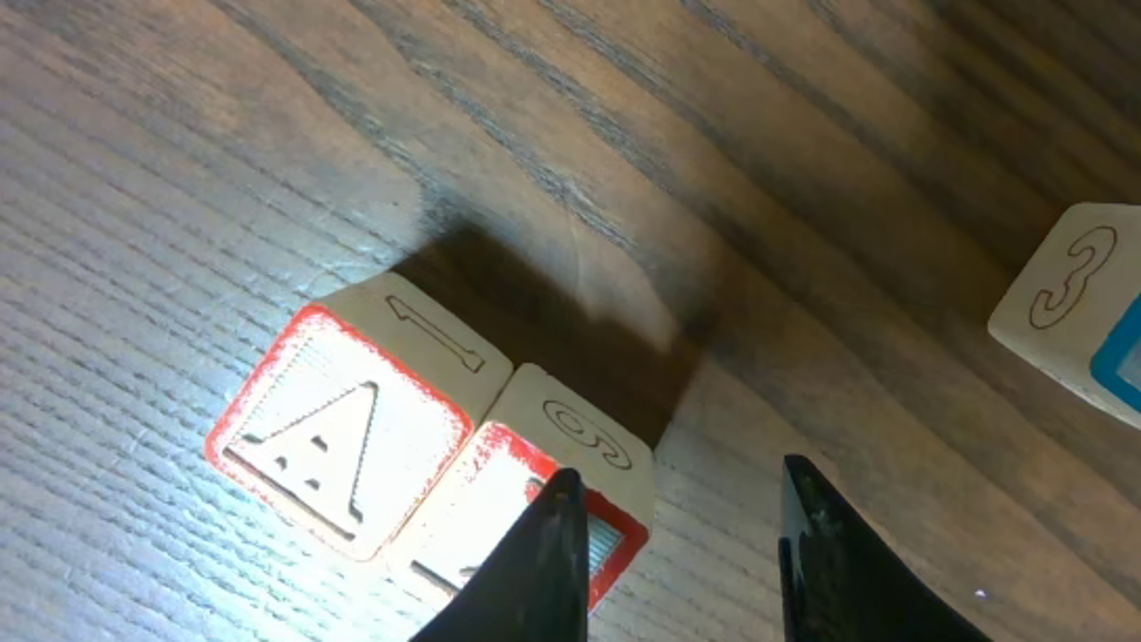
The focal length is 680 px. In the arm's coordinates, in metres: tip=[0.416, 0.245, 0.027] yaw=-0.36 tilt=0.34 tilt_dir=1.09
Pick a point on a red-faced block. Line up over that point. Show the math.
Red-faced block: pixel (542, 433)
Spot straight below the gripper: (658, 461)
Gap right in the picture ≈ -0.018 m
Gap up in the picture ≈ 0.009 m
Picture right, in the arm's axes = (cos(yaw), sin(yaw)) = (cos(-0.36), sin(-0.36)) = (0.936, -0.352)
Picture up, in the arm's axes = (-sin(yaw), cos(yaw)) = (0.352, 0.936)
Move = gap right · picture right + gap up · picture up = -0.018 · (0.936, -0.352) + 0.009 · (0.352, 0.936) = (-0.014, 0.015) m
Goal = tip + move = (0.416, 0.245) + (-0.014, 0.015) = (0.402, 0.260) m
Distance to move = √((-0.014)² + 0.015²) = 0.021 m
Lined up to begin with (within 0.02 m)? 0.021 ≥ 0.02, so no
